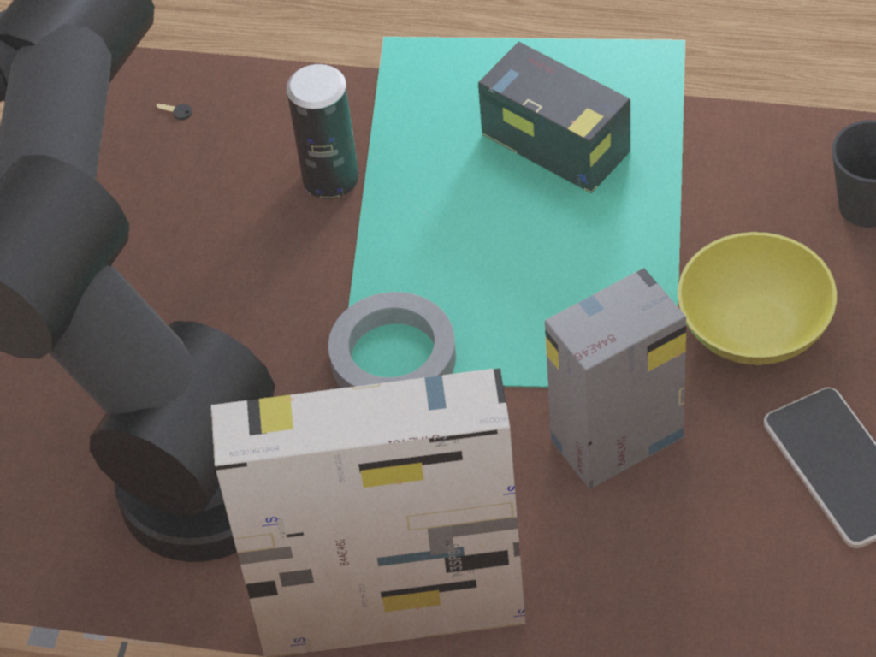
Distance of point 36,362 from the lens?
Depth: 215 cm.
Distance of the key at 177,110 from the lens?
Depth: 231 cm.
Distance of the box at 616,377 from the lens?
Depth: 192 cm.
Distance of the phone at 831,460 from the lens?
Depth: 202 cm.
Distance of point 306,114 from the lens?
Depth: 214 cm.
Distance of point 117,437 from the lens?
Depth: 191 cm.
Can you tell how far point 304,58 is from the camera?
About 318 cm.
